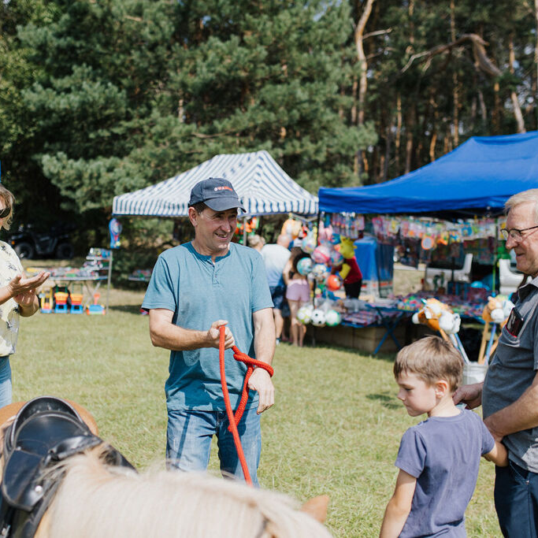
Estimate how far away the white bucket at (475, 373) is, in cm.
550.8
